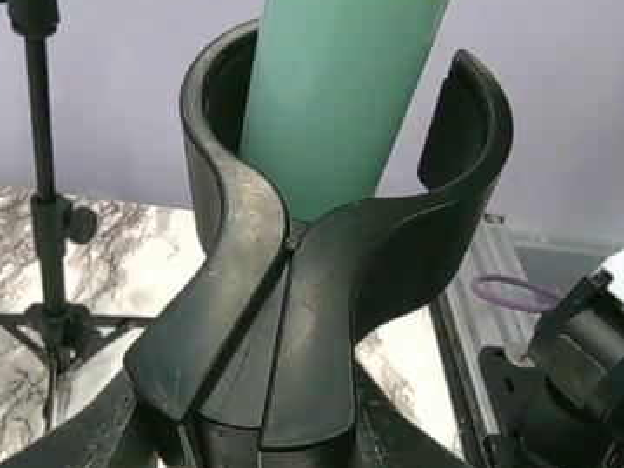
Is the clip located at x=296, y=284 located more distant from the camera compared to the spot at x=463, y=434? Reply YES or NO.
NO.

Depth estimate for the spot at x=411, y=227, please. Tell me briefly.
12.6 cm or so.

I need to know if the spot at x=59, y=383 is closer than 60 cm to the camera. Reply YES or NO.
YES.

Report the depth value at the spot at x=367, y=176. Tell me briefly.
Maybe 14.3 cm.

